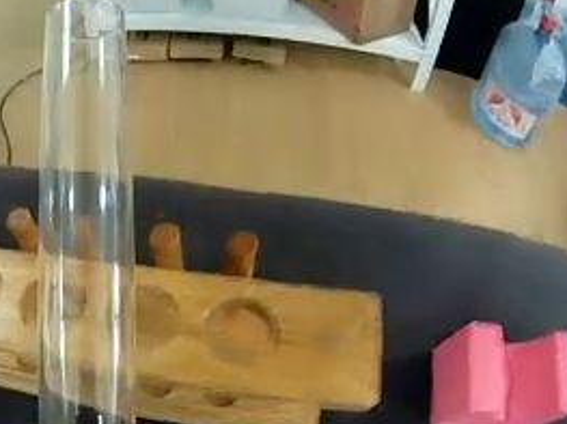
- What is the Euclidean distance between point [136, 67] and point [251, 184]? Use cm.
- 60.1 centimeters.
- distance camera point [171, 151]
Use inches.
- 49.5 inches.
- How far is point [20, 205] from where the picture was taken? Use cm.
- 23.7 centimeters.
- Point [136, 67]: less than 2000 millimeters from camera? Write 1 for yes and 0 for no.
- 1
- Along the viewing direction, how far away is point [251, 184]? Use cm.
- 123.3 centimeters.
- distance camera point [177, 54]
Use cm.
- 144.2 centimeters.
